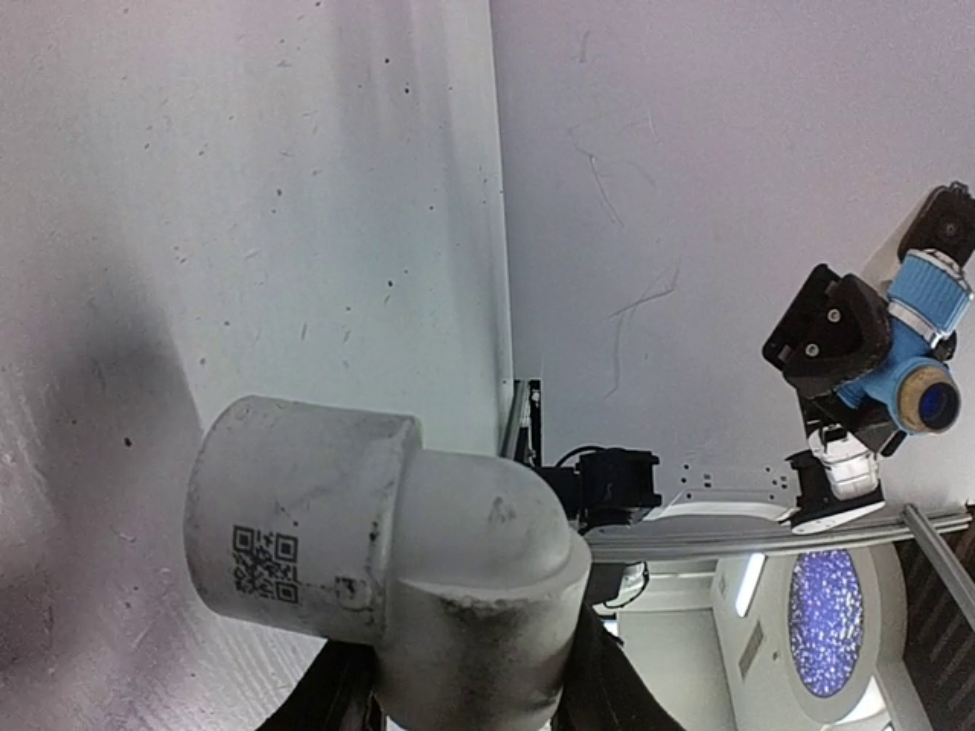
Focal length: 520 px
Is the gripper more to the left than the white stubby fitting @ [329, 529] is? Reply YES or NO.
NO
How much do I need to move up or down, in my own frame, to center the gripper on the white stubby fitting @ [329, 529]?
Up by 3.7 cm
